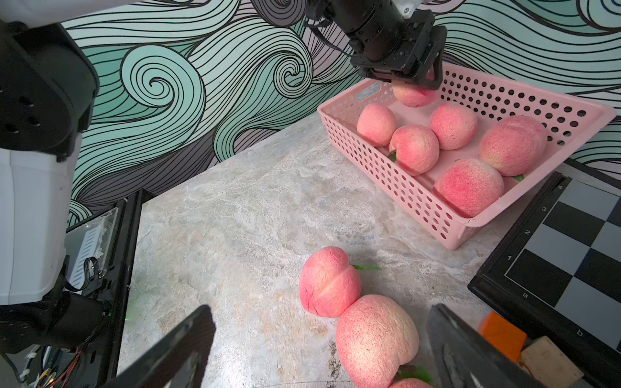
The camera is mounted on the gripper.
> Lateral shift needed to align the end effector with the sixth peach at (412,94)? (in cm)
Right 14.2 cm.
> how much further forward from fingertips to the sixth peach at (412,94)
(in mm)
294 mm.
